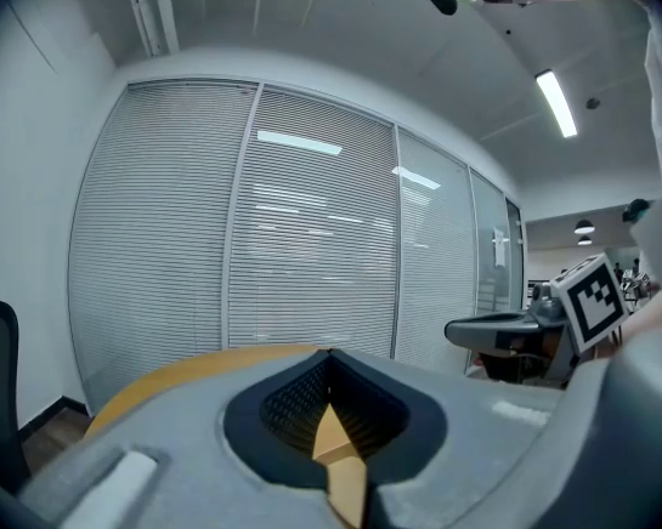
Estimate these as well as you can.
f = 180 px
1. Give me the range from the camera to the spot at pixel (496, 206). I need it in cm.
188.3 cm.
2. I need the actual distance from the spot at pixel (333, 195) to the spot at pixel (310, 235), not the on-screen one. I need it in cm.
29.9 cm.
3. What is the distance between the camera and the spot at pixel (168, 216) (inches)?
30.3 in.
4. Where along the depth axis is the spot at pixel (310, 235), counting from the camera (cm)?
103.9 cm.
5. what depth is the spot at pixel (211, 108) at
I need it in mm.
831 mm.
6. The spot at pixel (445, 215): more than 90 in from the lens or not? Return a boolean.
False
